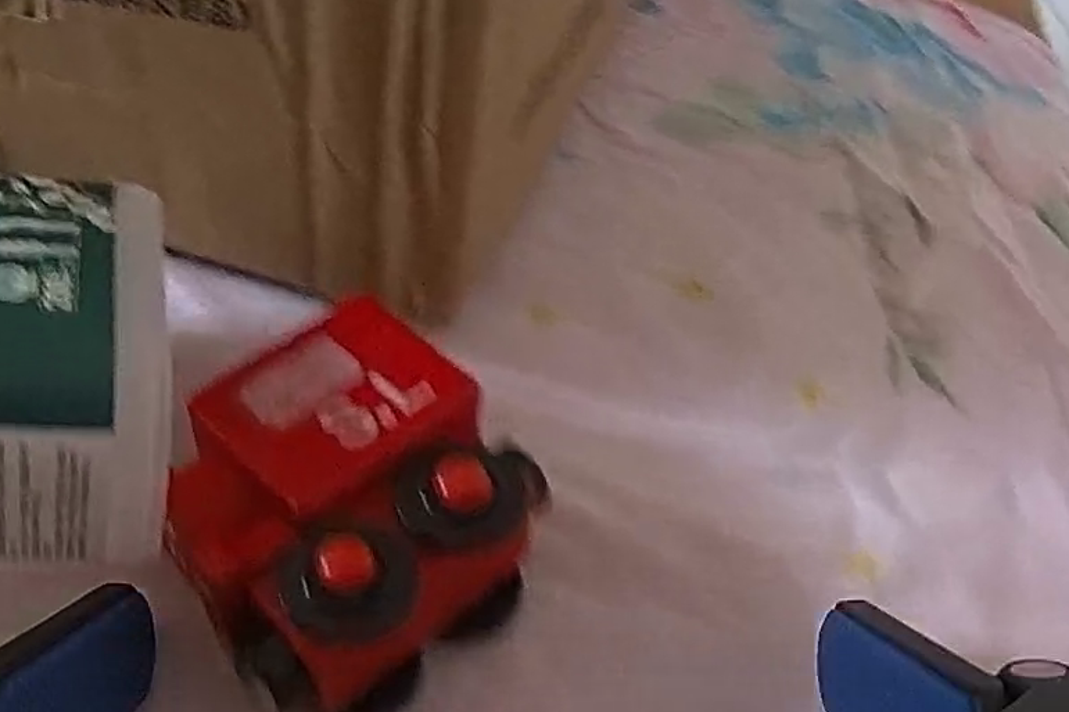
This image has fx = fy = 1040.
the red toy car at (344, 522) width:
48 mm.
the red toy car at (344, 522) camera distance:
138 mm.
